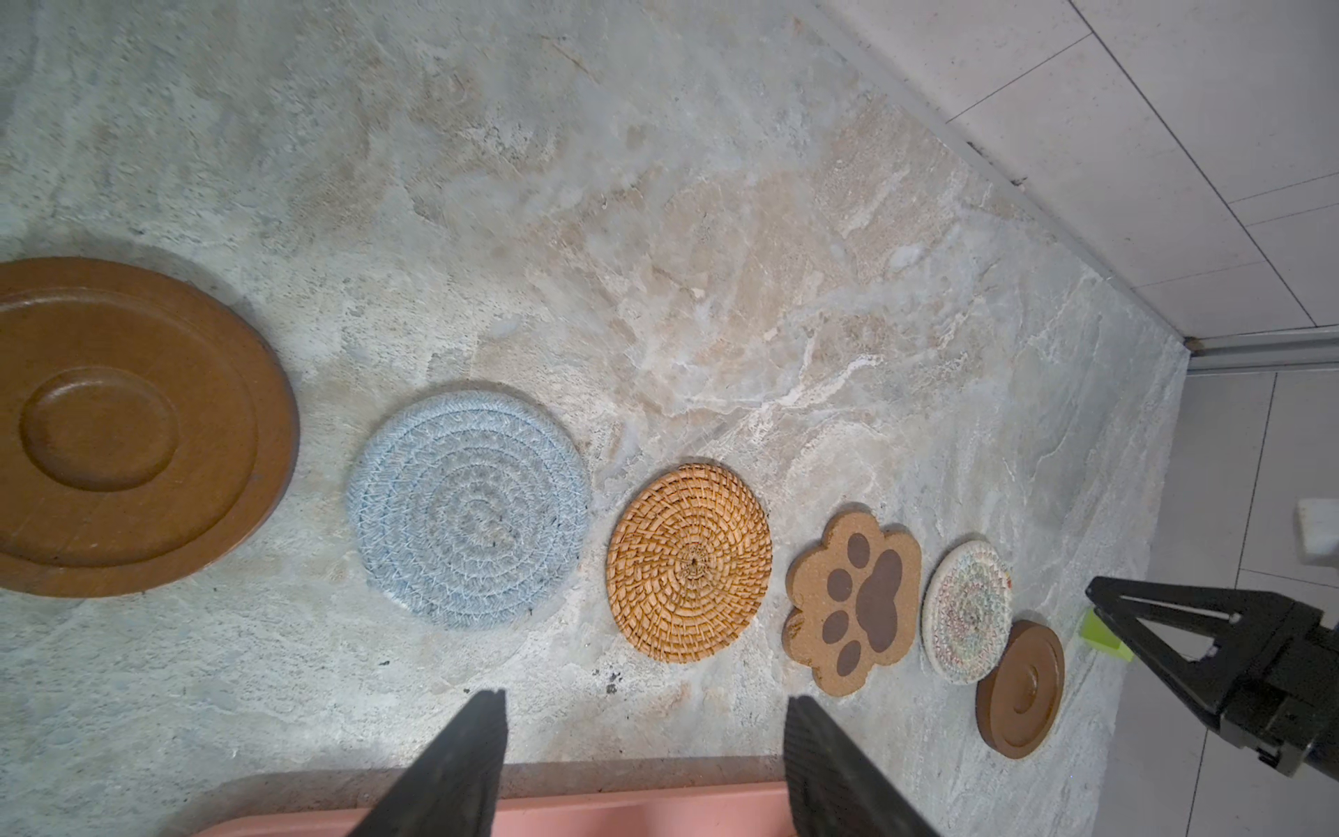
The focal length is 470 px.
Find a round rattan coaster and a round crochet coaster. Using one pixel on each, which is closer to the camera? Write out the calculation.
Round rattan coaster: pixel (690, 545), depth ~ 26.3 cm
Round crochet coaster: pixel (467, 483), depth ~ 21.5 cm
Comparison: 21.5 < 26.3
Answer: round crochet coaster
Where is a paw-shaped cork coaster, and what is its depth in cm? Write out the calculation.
Location: (853, 585)
Edge pixels: (845, 695), (858, 511)
Span in pixels = sqrt((858 - 845)**2 + (695 - 511)**2) = 184 px
Real span ~ 11.7 cm
Depth = focal length * real span / span in pixels = 470 * 11.7 / 184 = 29.9 cm
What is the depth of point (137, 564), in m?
0.166
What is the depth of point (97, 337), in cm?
16.0
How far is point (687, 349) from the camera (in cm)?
26.1
